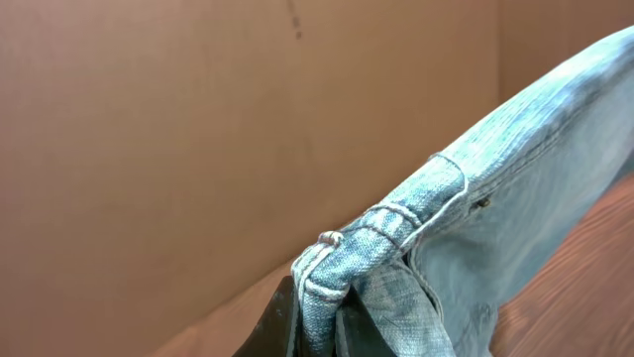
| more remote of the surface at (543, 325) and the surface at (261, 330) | The surface at (543, 325). |
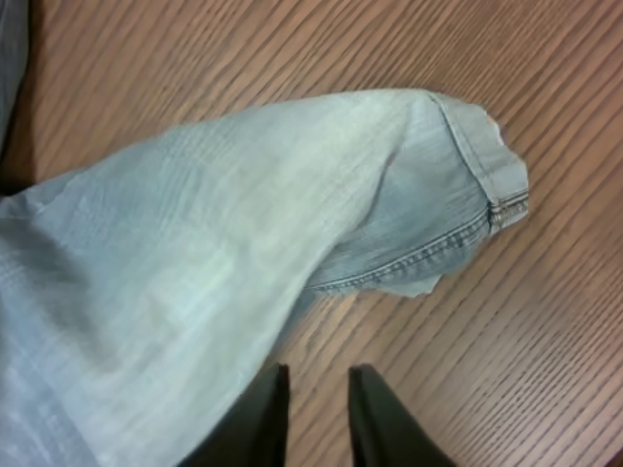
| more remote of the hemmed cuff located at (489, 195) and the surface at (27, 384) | The surface at (27, 384). |
